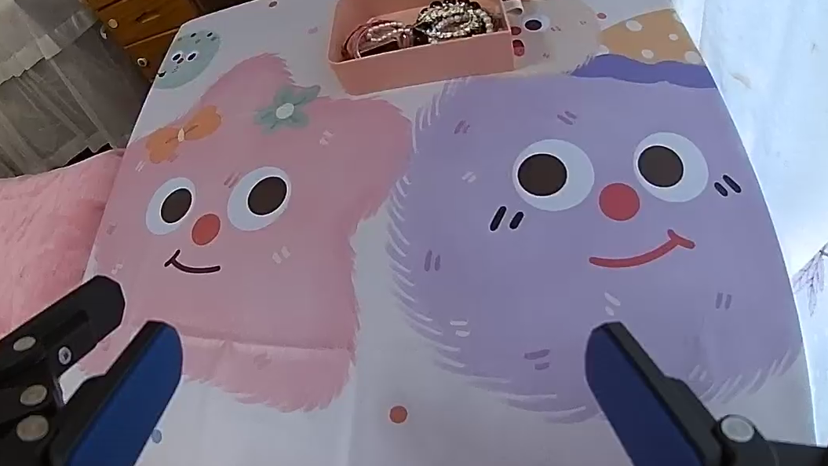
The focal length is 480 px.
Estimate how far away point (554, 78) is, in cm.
42.3
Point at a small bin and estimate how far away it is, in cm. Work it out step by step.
Location: (396, 0)
Opposite edges: (329, 42), (503, 14)
Apparent size = √((503 − 329)² + (42 − 14)²) = 176 px
Actual size ≈ 18.3 cm
Distance = focal length × actual size / apparent size = 480 × 18.3 / 176 = 49.9 cm
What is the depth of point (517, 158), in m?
0.389
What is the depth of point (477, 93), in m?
0.438
